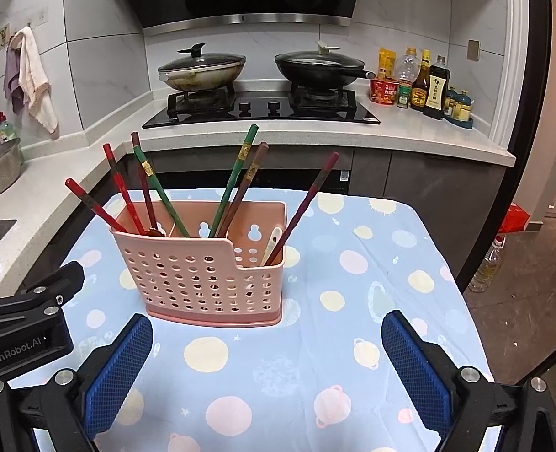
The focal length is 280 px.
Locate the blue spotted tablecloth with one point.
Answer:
(340,341)

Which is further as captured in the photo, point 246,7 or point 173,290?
point 246,7

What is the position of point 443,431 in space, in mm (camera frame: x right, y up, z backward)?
(45, -54, -51)

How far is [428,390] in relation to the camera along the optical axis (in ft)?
0.210

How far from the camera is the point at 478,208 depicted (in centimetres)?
88.9

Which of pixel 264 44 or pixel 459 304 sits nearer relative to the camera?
pixel 459 304

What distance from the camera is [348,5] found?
85.1 cm

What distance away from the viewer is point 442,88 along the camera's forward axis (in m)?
0.873

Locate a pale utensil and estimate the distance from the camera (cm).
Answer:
(272, 243), 32.3 cm

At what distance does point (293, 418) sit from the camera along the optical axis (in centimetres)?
24.5

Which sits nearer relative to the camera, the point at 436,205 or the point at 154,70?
the point at 436,205

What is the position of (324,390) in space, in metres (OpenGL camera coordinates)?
(0.052, -0.178, -0.270)

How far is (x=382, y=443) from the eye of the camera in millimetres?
215

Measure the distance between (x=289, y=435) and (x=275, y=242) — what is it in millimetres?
213

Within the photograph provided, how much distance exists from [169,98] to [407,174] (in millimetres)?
836

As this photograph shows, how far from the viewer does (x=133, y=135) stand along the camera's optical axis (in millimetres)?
274

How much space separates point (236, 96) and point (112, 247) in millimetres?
845

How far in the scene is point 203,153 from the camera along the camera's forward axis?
2.504 ft

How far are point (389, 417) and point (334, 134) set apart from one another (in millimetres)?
667

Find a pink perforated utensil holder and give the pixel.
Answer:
(207,282)
